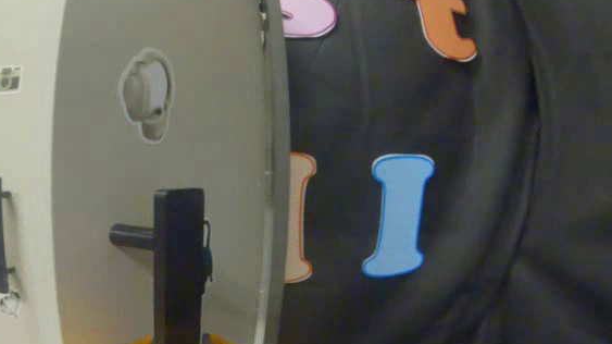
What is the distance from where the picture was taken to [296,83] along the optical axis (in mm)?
688

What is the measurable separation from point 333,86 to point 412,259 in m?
0.45

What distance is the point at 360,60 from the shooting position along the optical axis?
708 millimetres

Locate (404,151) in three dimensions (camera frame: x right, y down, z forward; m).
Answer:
(0.216, -0.049, 0.729)

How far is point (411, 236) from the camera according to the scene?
744 millimetres

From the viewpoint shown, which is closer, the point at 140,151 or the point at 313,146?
the point at 140,151

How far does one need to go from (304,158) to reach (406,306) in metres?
0.46

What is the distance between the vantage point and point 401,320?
2.491 feet

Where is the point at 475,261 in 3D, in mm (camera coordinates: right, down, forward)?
(440, 227, 770)

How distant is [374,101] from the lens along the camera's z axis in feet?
2.34

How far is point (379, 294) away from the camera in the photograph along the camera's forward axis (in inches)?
29.31

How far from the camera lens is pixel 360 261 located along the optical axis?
73.1 cm

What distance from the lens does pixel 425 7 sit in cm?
73.8

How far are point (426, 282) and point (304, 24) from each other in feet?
2.27

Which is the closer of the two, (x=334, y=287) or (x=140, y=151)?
(x=140, y=151)

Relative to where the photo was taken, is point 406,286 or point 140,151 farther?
point 406,286

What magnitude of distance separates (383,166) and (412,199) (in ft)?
0.35

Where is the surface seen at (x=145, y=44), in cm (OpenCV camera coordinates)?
(-6.7, -6.8, 13.6)

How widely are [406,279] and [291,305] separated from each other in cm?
27.0

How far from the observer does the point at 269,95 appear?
0.27 meters

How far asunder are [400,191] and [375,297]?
0.887 ft
